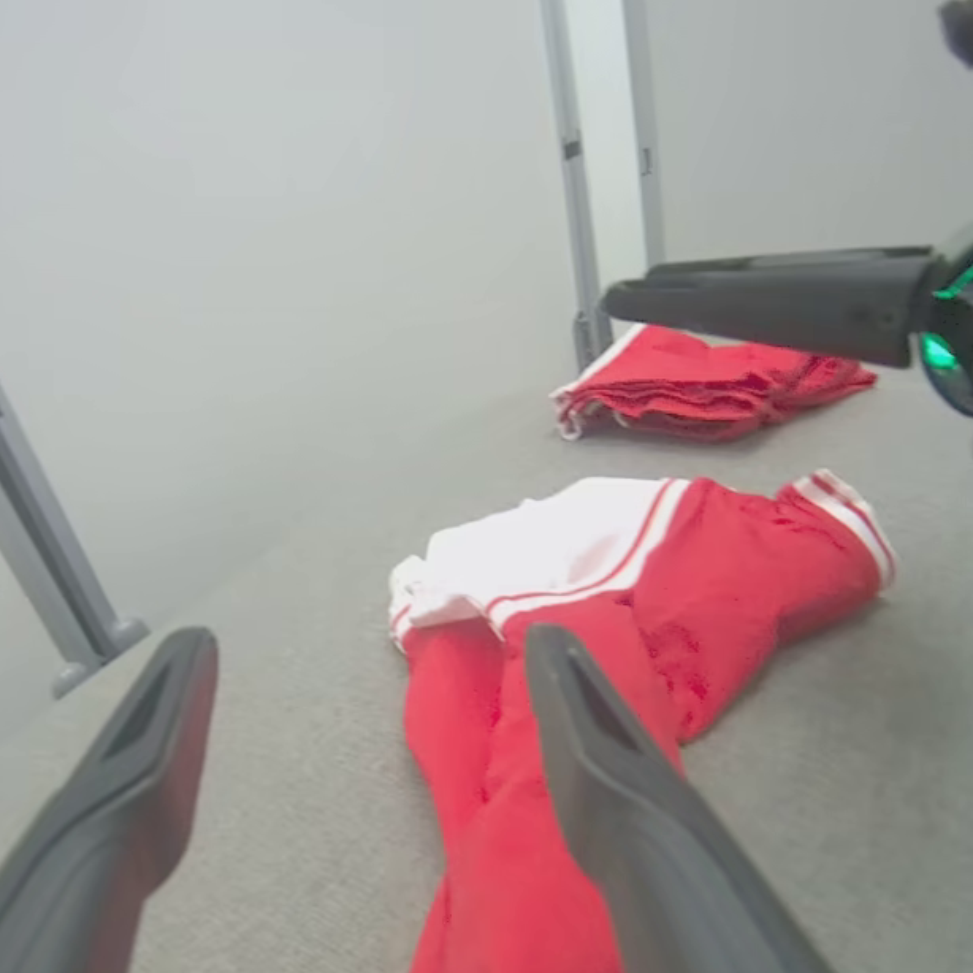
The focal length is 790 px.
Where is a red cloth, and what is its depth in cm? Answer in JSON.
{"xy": [682, 387], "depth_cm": 48.0}
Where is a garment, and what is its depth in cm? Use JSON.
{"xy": [682, 569], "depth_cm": 33.2}
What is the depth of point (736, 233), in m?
1.116
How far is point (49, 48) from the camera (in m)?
0.641
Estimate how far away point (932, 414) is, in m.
0.461
